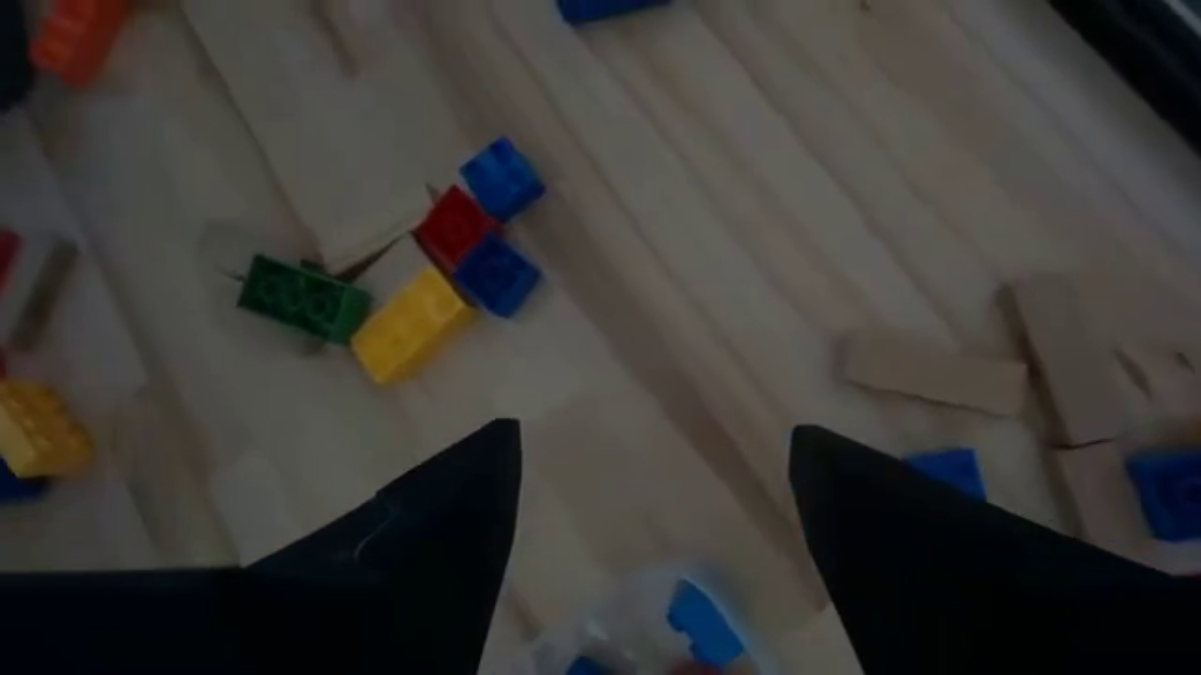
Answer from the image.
estimated width of the small blue brick @ [501, 179] (metres)	0.034
object length the yellow brick @ [423, 317] (metres)	0.063
the green brick @ [303, 299] overall length (metres)	0.069
width of the yellow brick @ [423, 317] in scene (metres)	0.036
measured depth of the green brick @ [303, 299] (metres)	0.321
required jaw opening for the red block @ [456, 225] (metres)	0.037
the green brick @ [303, 299]_width (metres)	0.031
